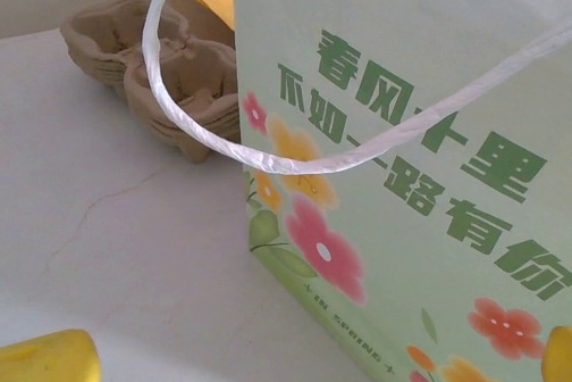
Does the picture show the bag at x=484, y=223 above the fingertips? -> Yes.
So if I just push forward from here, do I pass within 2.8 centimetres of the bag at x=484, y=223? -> No.
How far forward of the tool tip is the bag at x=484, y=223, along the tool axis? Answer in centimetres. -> 5.7 centimetres.
